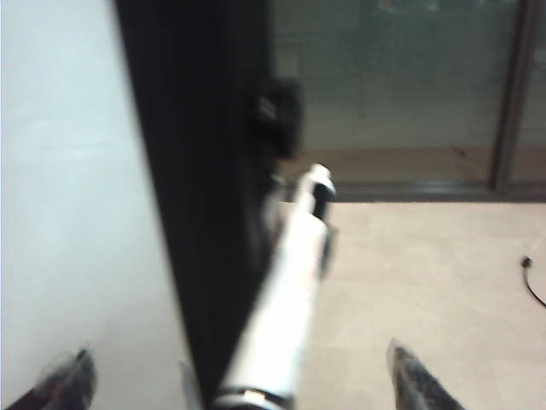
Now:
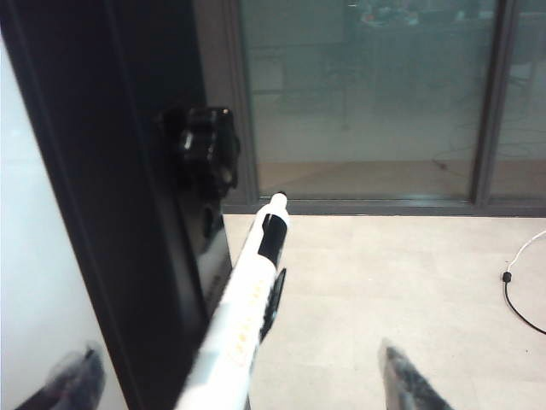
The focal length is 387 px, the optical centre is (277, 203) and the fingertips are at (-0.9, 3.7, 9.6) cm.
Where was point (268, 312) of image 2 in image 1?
[323, 261]
